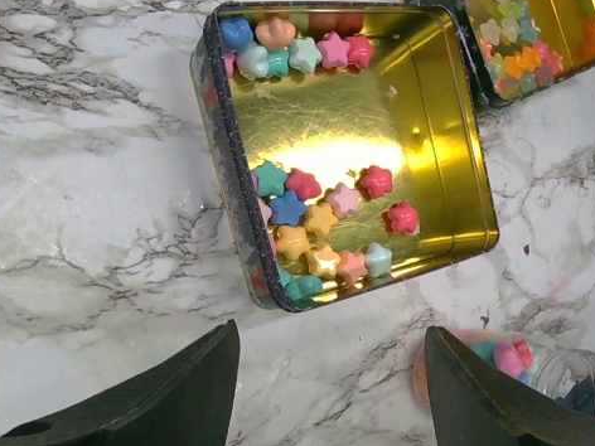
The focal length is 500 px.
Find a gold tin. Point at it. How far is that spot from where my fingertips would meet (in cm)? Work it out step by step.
Where the fingertips would meet: pixel (331, 337), depth ≈ 14.9 cm
Gold tin: pixel (401, 116), depth ≈ 37.0 cm
Ahead = object depth − fingertip depth = 37.0 − 14.9 = 22.1 cm
Right of the fingertips ≈ 4.3 cm
Down from the fingertips ≈ -13.7 cm
Total distance = √(ahead² + right² + down²) = √(22.1² + 4.3² + (-13.7)²) = 26.4 cm
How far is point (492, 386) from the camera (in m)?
0.095
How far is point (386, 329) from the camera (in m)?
0.365
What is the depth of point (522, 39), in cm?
43.1
